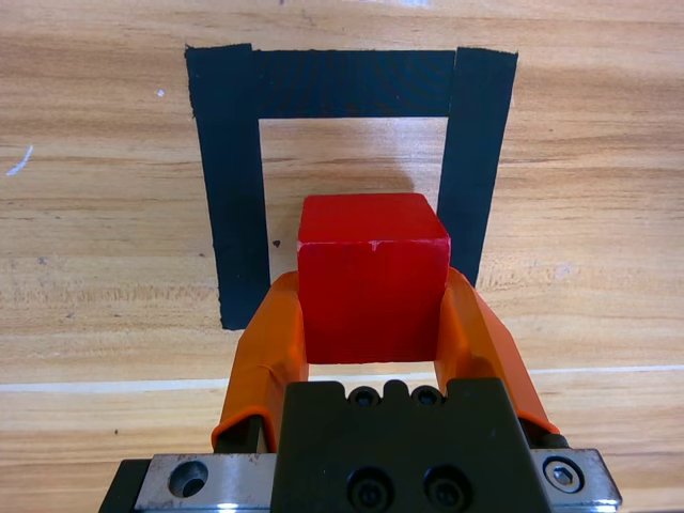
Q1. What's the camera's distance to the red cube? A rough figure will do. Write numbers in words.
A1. Eleven centimetres

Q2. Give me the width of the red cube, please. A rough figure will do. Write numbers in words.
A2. Four centimetres

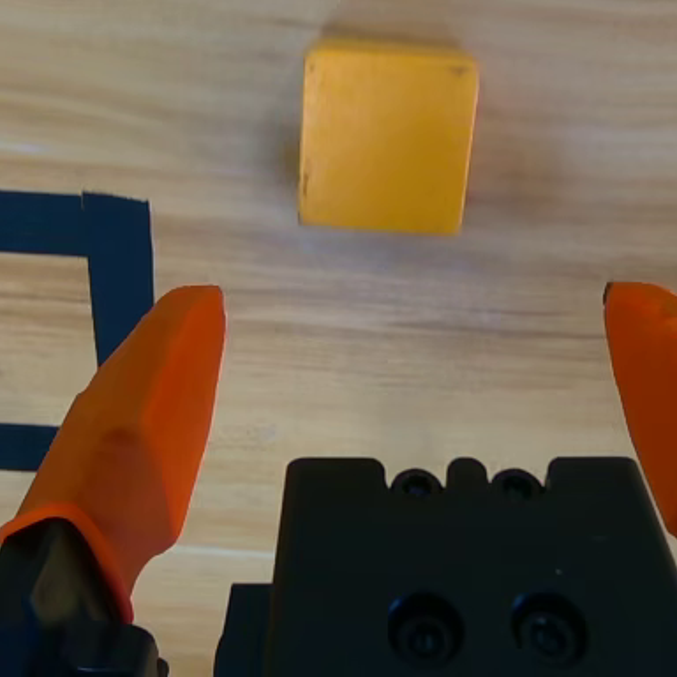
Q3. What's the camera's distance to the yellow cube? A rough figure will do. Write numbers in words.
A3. Fifteen centimetres

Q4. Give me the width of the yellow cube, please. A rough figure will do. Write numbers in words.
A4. Four centimetres

